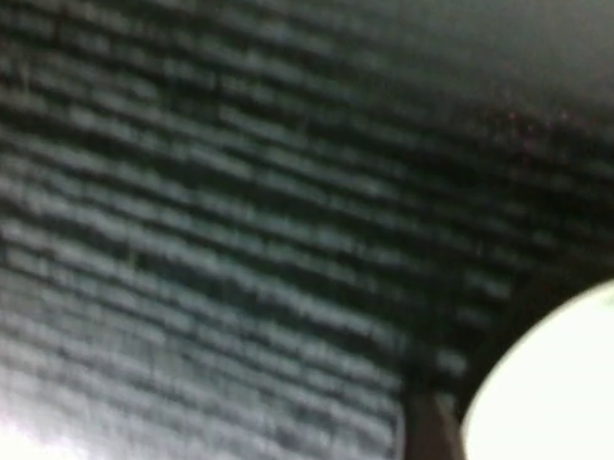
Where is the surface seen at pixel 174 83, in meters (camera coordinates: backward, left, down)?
(-0.124, 0.022, -0.024)

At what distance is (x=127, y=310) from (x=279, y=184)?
0.03 meters

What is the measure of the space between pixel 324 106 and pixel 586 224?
4.6cm

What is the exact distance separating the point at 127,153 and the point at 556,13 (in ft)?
0.23

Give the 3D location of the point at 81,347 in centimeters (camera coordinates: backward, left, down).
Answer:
(-13.0, 3.9, 2.0)

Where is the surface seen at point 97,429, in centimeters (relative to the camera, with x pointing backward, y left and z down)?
(-13.2, 3.7, 3.5)

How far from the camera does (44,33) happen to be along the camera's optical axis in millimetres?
124

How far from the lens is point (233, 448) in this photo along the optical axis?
0.431ft

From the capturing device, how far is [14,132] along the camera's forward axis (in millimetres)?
126

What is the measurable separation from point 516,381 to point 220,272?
5.2 cm

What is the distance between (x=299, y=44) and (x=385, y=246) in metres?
0.04

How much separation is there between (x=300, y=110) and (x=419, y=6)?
0.02 metres

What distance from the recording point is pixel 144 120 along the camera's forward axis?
0.411 ft

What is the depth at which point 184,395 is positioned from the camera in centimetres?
13.1

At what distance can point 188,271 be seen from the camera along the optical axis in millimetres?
128

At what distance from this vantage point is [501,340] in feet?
0.42

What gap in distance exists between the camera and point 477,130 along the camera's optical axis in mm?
124

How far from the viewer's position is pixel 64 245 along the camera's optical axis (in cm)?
12.8
